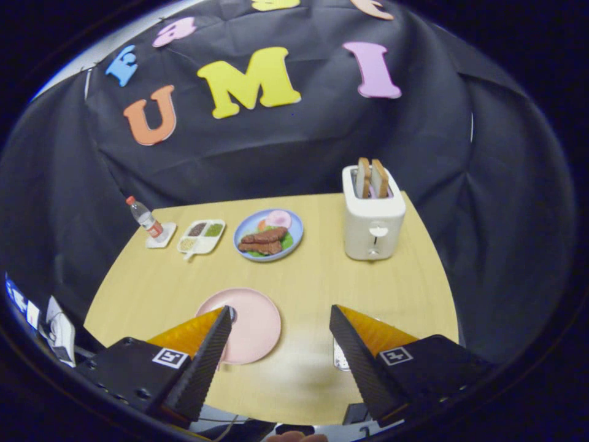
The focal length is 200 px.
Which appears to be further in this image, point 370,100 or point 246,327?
point 370,100

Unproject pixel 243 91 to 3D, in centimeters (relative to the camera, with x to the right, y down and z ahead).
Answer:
(-17.2, -52.4, 53.1)

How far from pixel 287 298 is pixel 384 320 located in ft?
0.721

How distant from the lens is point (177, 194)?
844 mm

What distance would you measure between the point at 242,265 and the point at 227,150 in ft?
1.667

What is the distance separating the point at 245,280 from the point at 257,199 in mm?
396

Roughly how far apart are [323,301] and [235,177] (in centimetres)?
63.8

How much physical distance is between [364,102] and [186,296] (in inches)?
34.40

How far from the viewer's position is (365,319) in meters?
0.112

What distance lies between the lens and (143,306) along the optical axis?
0.396m

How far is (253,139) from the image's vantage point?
2.176 feet

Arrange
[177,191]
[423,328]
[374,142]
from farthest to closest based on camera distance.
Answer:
[177,191], [374,142], [423,328]

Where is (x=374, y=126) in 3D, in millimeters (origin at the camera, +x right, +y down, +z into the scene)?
(288, -386, 584)

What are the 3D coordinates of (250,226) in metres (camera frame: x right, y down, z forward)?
(-0.137, 0.020, 0.603)

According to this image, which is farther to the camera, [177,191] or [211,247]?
[177,191]

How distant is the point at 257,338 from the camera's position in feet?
1.074

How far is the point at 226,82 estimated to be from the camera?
1.639ft

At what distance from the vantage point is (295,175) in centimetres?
76.0

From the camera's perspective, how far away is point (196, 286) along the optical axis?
0.455 meters

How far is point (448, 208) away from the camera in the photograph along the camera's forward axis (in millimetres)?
705

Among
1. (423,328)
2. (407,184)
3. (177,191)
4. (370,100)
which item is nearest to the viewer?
(423,328)

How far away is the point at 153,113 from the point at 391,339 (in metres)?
1.018

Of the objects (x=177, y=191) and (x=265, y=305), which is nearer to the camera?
(x=265, y=305)
